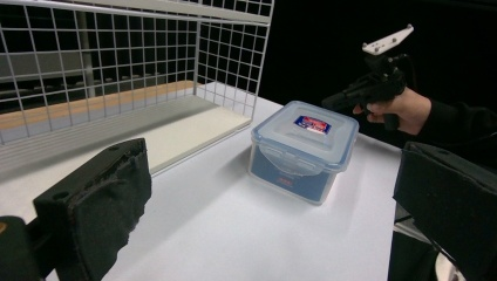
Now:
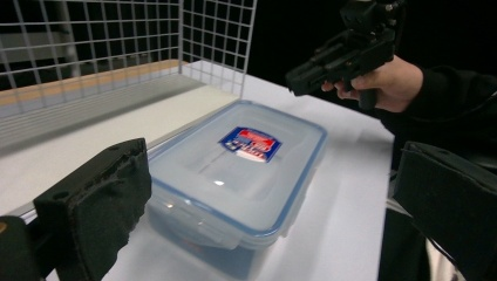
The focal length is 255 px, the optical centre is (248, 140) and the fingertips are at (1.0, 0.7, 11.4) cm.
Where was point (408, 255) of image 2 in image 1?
[418, 276]
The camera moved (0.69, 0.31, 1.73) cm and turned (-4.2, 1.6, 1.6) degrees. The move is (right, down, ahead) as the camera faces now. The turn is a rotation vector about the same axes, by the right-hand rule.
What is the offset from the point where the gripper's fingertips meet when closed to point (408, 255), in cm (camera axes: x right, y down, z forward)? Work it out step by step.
Same point in image 1: (418, 276)
Lens distortion: small
Corrected for the turn = (418, 276) rotated by (4.2, -1.6, -1.6) degrees = (406, 246)
Shift in y = 246 − 255 = -9 px, too small to triangulate
Depth ≈ 24.0 cm
Right of the camera ≈ 15.2 cm
Down from the camera ≈ 11.0 cm
Offset = (right, down, depth) − fingertips = (15.2, 11.0, 24.0) − (1.0, 0.7, 11.4) = (14.2, 10.3, 12.6) cm
Between the fingers? no
